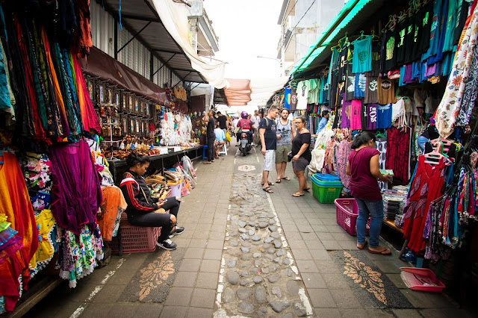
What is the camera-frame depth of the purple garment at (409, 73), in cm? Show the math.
Edge pixels: (406, 64), (409, 83)
Physical size parallel to the image plane ≈ 30.6 cm
Size in the image = √((409 − 406)² + (83 − 64)²) = 19 px
Focal length ≈ 230 px
Depth = focal length × physical size ÷ size in the image = 230 × 30.6 ÷ 19 = 370.4 cm
